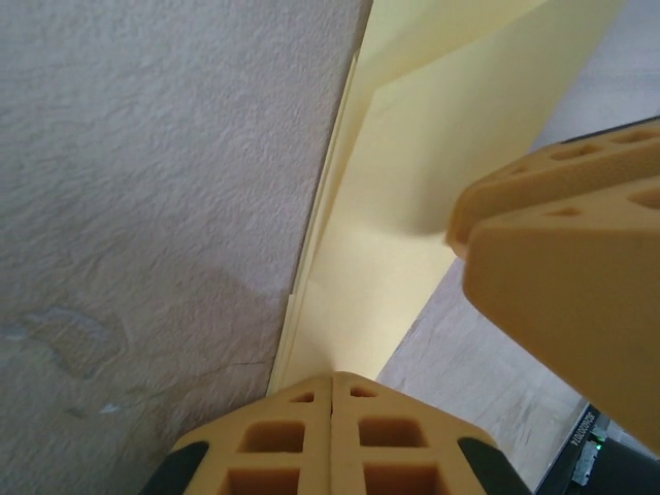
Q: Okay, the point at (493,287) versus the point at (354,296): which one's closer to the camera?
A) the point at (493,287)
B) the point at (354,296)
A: A
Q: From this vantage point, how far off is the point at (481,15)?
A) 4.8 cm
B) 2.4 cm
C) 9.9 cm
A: C
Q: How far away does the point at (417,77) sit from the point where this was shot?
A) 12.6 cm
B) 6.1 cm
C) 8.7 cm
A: C
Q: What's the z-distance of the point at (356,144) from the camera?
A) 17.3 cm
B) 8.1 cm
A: B
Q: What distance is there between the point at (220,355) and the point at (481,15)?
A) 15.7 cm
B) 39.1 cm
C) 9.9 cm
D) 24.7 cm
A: C
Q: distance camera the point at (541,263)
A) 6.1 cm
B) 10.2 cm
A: A
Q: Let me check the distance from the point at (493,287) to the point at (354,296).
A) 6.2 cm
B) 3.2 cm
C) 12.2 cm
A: B
